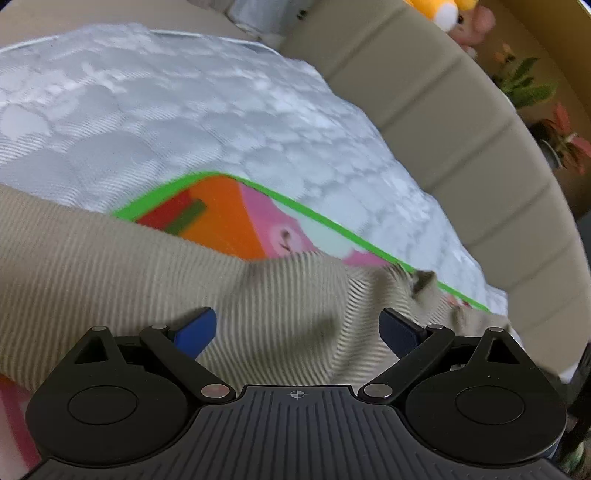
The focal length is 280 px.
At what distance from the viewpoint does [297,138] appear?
334 millimetres

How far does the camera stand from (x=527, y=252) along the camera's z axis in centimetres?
53.4

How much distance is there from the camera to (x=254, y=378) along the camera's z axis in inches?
5.17

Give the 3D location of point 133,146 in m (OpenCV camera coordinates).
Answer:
(-0.125, -0.075, 0.175)

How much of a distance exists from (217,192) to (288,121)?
0.208 metres

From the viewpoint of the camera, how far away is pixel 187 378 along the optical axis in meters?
0.064

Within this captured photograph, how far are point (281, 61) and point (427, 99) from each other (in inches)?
13.13

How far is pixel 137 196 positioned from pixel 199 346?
0.364ft

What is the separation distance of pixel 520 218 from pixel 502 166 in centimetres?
13.9

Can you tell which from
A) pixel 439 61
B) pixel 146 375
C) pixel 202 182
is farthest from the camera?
pixel 439 61

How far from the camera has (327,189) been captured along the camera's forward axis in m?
0.310

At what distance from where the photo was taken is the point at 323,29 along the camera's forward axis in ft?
1.737

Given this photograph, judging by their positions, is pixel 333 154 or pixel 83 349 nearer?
pixel 83 349

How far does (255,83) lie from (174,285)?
0.329m

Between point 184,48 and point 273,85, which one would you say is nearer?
point 184,48

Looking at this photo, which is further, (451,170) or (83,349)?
(451,170)

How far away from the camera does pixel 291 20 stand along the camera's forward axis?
94.2 centimetres

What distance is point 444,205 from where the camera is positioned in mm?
597

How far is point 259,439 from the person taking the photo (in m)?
0.045

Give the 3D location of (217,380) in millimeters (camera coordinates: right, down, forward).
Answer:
(-22, 36, 65)

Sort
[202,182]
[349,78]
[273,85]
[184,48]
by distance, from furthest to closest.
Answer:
[349,78] → [273,85] → [184,48] → [202,182]

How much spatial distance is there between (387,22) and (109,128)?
633 millimetres

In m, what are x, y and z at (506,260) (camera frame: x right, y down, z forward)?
(0.543, 0.041, 0.569)
